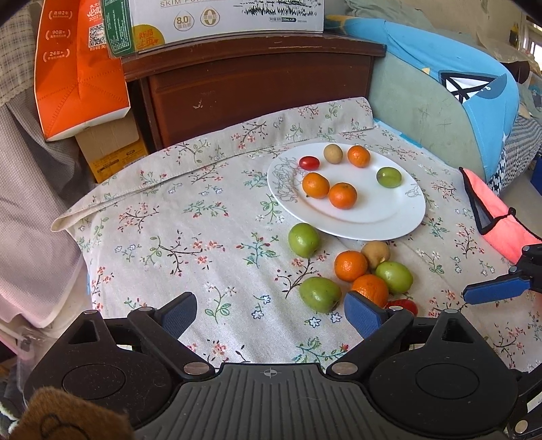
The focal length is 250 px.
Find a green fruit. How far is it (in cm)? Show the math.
Pixel: (320, 293)
Edges: (309, 307), (330, 279)
Span in pixels = sqrt((330 - 309)^2 + (307 - 279)^2) = 35 px
Physical span ≈ 2.8 cm
Depth = focal length * physical span / span in pixels = 250 * 2.8 / 35 = 20.0 cm
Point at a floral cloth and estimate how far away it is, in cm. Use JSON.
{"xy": [192, 217], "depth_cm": 27.2}
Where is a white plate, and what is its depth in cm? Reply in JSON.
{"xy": [382, 213], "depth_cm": 27.3}
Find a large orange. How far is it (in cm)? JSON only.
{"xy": [373, 287], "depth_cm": 18.7}
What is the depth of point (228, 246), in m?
0.249
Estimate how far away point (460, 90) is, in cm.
29.1
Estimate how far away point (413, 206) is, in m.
0.271
